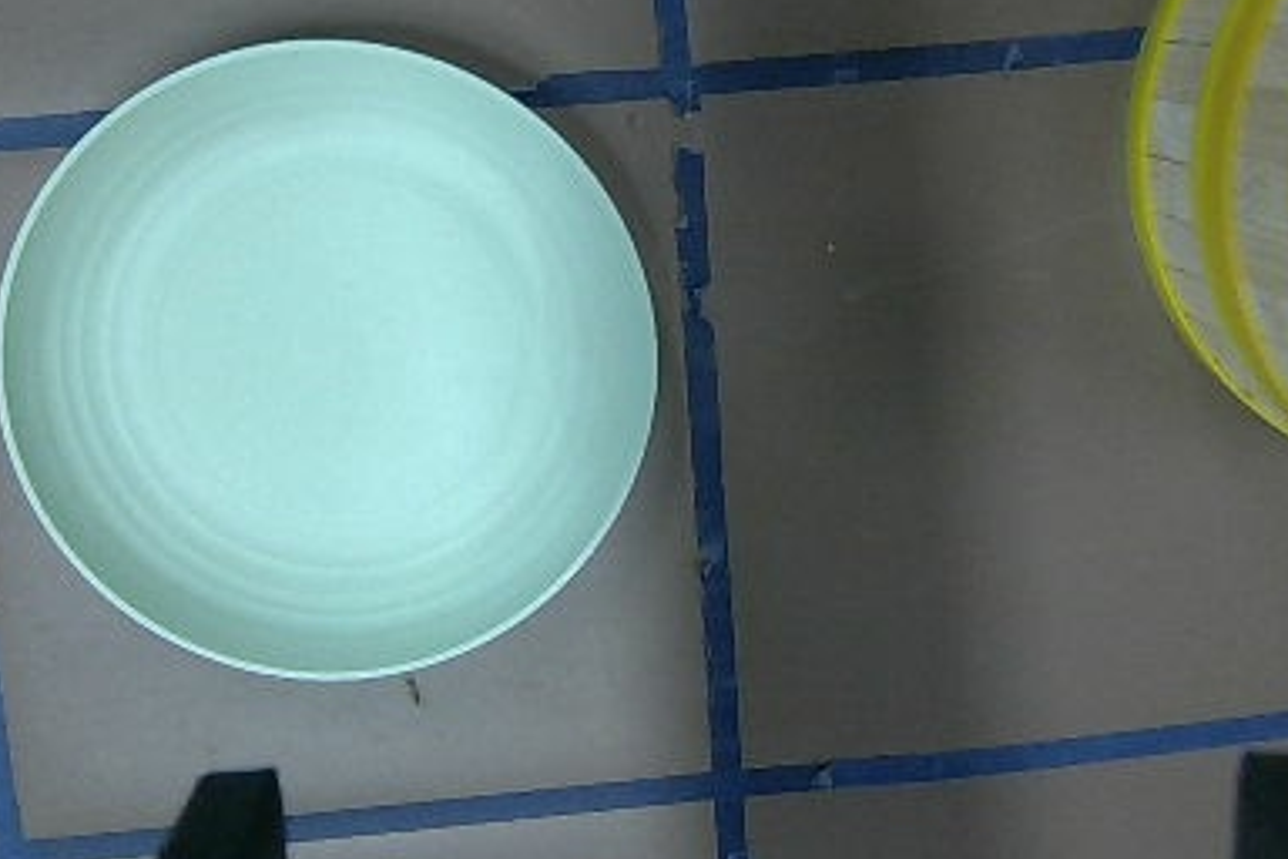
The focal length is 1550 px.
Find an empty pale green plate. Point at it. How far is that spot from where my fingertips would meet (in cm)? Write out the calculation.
Where the fingertips would meet: pixel (749, 804), depth: about 16.0 cm
Empty pale green plate: pixel (327, 354), depth: about 49.4 cm
Ahead = object depth - fingertip depth = 49.4 - 16.0 = 33.4 cm
Right of the fingertips: about -11.0 cm
Down from the fingertips: about -2.2 cm
Total distance = sqrt(ahead^2 + right^2 + down^2) = sqrt(33.4^2 + (-11.0)^2 + (-2.2)^2) = 35.2 cm
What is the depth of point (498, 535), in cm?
50.3
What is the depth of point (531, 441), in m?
0.501
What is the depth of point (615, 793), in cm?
52.7
